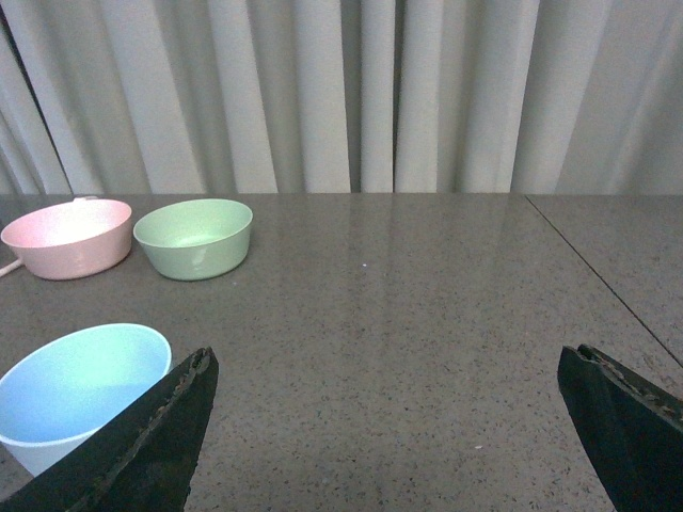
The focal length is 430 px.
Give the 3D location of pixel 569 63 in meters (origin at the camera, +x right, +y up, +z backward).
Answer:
(0.288, 0.251, -0.534)

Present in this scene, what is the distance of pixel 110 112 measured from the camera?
1.979ft

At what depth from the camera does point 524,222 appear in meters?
0.535

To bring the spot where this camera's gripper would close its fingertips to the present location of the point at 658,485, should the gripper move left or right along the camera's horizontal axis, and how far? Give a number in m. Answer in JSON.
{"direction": "right", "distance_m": 0.047}

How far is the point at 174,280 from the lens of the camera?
0.423 metres

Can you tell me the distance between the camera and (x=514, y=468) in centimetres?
24.3

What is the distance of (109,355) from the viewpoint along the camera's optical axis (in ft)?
0.789

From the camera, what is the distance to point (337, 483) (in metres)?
0.238

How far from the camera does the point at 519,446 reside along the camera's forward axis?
0.840ft

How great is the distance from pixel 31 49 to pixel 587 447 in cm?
70.4

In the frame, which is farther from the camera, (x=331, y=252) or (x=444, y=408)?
(x=331, y=252)

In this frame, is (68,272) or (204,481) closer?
(204,481)

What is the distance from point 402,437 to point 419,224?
31.6 cm

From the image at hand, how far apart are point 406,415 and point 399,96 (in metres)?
0.444

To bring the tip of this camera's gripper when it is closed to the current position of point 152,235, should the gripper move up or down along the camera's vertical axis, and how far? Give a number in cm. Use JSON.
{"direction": "up", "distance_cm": 5.0}

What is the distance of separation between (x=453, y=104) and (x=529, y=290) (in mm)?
309

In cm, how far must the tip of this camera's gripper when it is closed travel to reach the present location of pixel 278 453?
18.7

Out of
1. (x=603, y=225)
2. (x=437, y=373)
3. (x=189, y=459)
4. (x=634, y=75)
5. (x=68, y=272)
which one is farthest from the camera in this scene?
(x=634, y=75)

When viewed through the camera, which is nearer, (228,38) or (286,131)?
(228,38)

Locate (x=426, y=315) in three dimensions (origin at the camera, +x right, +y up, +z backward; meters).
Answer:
(0.074, -0.047, -0.371)

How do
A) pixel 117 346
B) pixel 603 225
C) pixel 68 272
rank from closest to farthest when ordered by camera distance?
pixel 117 346
pixel 68 272
pixel 603 225

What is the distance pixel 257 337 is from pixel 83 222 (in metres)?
0.287

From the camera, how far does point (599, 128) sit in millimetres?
602

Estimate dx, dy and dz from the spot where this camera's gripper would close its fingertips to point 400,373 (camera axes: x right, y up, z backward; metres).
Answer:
(0.035, -0.060, -0.210)

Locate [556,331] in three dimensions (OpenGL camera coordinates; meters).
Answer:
(0.177, -0.058, -0.349)

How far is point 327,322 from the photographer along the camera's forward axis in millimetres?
364

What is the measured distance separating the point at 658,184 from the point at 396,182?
1.311ft
